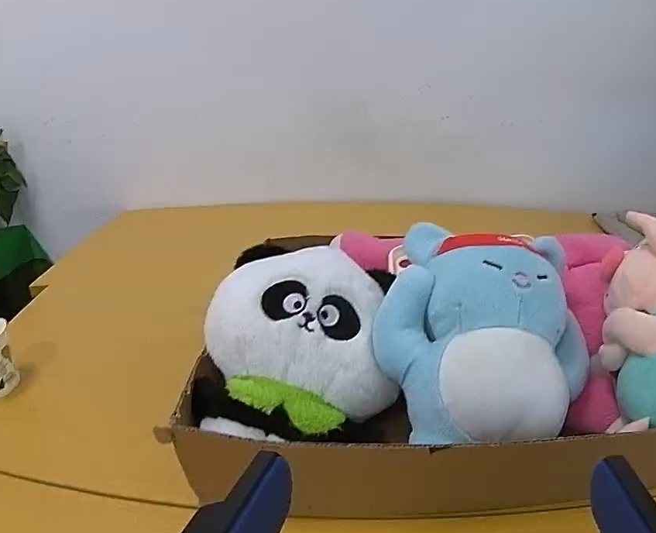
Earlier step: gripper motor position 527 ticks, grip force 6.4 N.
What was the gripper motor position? 527 ticks
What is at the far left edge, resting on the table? It is a paper cup, only partly in view.
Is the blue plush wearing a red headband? Yes, it is.
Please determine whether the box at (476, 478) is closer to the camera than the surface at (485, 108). yes
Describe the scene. An open cardboard box full of plush toys sits on a yellow table against a pale wall. The toys include a panda with a green collar, a light blue animal with a white belly, and some pink ones. Two dark blue gripper fingers reach in from the bottom edge.
